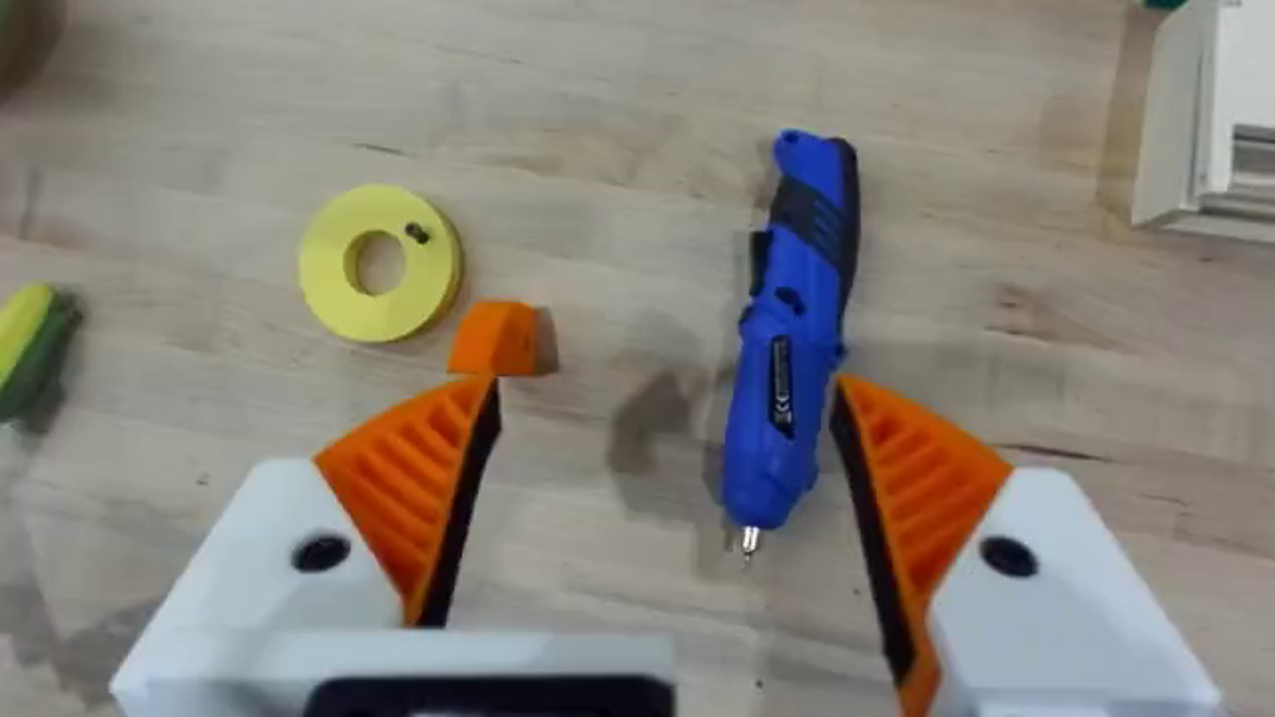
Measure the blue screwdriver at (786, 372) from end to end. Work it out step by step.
True size ≈ 19.8 cm
Edges: (765, 529), (819, 138)
Size in pixels = sqrt((819 - 765)^2 + (529 - 138)^2) = 395 px
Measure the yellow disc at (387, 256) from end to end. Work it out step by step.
True size ≈ 9.1 cm
Edges: (310, 308), (445, 218)
Size in pixels = sqrt((445 - 310)^2 + (308 - 218)^2) = 162 px
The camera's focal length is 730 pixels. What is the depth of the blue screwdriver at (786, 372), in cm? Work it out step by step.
Distance from the camera = focal length * true size / size in pixels = 730 * 19.8 / 395 = 36.6 cm
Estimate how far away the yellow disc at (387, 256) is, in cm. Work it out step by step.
Distance from the camera = focal length * true size / size in pixels = 730 * 9.1 / 162 = 41.0 cm
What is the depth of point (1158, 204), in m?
0.365
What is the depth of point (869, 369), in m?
0.394
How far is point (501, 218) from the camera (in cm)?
41.9
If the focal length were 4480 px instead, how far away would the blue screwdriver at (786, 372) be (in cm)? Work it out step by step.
Distance from the camera = focal length * true size / size in pixels = 4480 * 19.8 / 395 = 224.6 cm
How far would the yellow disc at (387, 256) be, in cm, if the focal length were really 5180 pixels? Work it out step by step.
Distance from the camera = focal length * true size / size in pixels = 5180 * 9.1 / 162 = 291.0 cm
